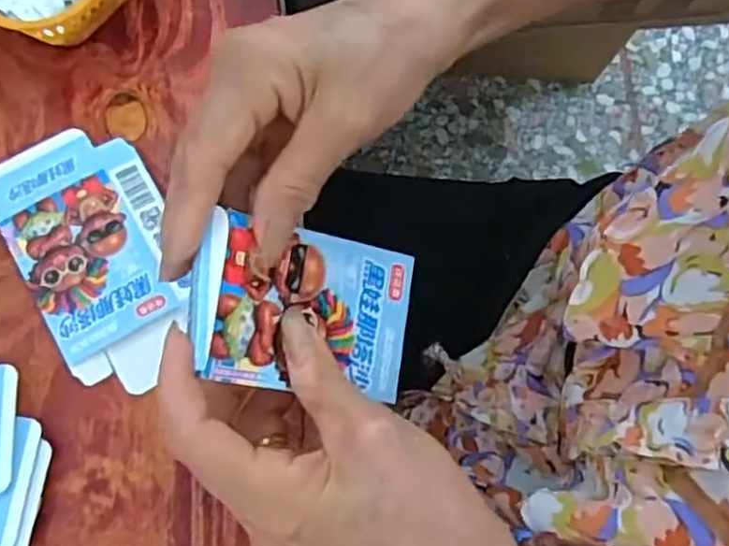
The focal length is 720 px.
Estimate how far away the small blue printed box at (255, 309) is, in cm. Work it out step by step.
Opposite edges: (189, 292), (407, 322)
Physical span ~ 9.1 cm
Span in the image = sqrt((407 - 189)**2 + (322 - 292)**2) = 220 px
Distance from the camera = focal length * physical span / span in the image = 720 * 9.1 / 220 = 29.8 cm
